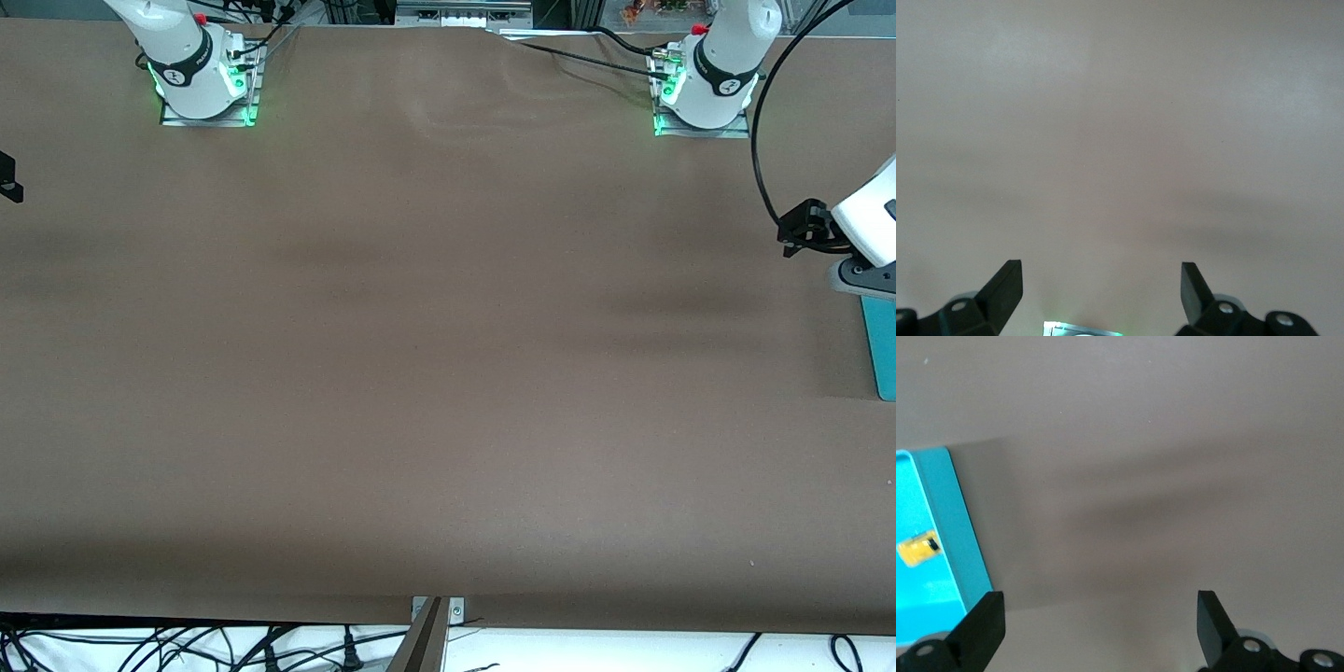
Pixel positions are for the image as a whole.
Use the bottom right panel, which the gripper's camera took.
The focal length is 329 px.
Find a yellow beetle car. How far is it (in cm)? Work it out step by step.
Location: (920, 547)
Edge pixels: (914, 537), (925, 561)
Apparent span = √((925 − 914)² + (561 − 537)²) = 26 px
Real span ≈ 4.6 cm
Distance from the camera = focal length × real span / apparent span = 329 × 4.6 / 26 = 58.2 cm
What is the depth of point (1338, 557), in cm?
56.3
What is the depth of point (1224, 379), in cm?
50.6
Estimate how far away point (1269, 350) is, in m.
0.491
